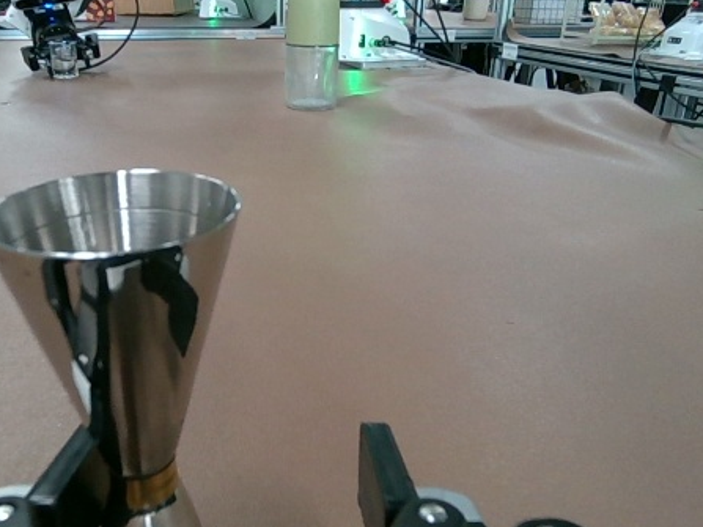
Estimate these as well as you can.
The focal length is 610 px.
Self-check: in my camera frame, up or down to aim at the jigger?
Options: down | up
up
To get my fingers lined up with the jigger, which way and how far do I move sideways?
0.016 m to the left
